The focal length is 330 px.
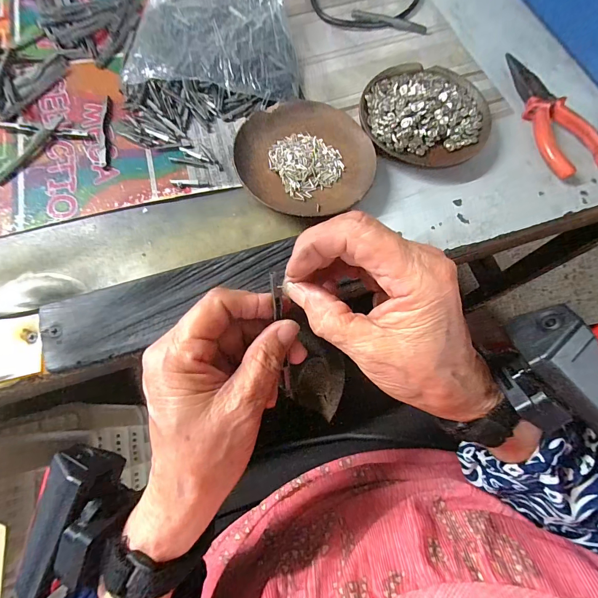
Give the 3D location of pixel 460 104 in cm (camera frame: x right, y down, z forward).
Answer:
(14.6, -17.5, 29.7)

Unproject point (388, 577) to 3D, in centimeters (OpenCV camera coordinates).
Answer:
(5.0, 15.4, 18.3)

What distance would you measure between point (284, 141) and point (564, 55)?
318 millimetres

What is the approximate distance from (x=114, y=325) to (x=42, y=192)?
0.460 feet

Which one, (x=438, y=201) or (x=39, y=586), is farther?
(x=438, y=201)

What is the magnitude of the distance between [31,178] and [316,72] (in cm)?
27.5

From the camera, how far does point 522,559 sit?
0.559ft

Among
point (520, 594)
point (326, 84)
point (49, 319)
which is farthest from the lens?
point (326, 84)

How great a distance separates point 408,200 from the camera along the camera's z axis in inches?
11.15

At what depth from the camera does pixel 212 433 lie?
15.6cm

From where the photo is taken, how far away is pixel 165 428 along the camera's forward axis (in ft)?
0.505

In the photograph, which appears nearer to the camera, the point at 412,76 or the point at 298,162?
the point at 298,162

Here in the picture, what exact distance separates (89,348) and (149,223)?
4.11 inches

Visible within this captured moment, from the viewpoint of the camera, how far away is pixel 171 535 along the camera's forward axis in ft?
0.517

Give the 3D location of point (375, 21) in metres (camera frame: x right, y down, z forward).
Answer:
(0.081, -0.294, 0.349)

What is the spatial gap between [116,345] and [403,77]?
335 millimetres

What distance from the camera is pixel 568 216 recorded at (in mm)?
287

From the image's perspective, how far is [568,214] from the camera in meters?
0.286

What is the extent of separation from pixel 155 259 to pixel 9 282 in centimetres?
10.2

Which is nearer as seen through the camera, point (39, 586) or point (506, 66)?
point (39, 586)

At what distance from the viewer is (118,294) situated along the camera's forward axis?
235mm

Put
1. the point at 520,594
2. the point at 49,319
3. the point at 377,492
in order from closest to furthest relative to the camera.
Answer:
the point at 520,594 < the point at 49,319 < the point at 377,492

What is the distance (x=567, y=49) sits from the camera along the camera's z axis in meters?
0.347
